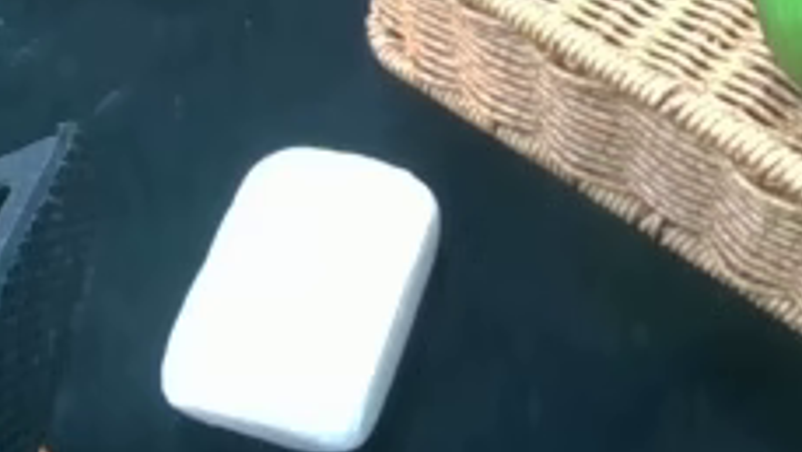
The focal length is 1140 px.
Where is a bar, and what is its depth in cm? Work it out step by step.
Location: (309, 292)
Endpoints: (255, 436), (350, 150)
Size in the image = √((350 - 255)² + (436 - 150)²) = 301 px
Physical size ≈ 8.8 cm
Distance from the camera = focal length × physical size / size in the image = 1140 × 8.8 / 301 = 33.3 cm
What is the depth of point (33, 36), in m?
0.41
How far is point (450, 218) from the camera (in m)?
0.35
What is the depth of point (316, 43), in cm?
39.2
